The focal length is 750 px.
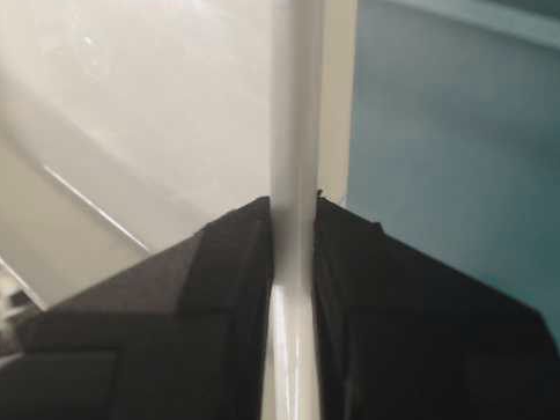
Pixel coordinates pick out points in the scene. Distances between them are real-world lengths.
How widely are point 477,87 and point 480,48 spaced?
0.84 inches

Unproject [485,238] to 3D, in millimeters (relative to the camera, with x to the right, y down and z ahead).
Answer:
(119, 17, 438)

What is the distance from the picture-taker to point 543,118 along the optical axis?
37.3cm

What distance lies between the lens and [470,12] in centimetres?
38.1

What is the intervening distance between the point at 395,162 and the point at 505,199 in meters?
0.080

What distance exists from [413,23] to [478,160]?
8.3 cm

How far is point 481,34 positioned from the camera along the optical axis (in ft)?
1.251

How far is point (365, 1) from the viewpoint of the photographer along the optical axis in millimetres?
435

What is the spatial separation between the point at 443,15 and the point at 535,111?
7.0 centimetres

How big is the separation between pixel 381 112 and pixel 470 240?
0.093 meters

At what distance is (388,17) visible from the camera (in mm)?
426

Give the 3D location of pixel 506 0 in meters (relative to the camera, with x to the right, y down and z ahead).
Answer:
(0.109, -0.101, 0.363)

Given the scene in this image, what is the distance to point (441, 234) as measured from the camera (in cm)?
46.6

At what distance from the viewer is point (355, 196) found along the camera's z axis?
517 millimetres

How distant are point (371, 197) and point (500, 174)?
4.42 inches

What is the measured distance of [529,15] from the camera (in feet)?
1.169

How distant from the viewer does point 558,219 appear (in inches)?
15.42

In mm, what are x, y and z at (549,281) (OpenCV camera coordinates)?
(147, 39, 414)
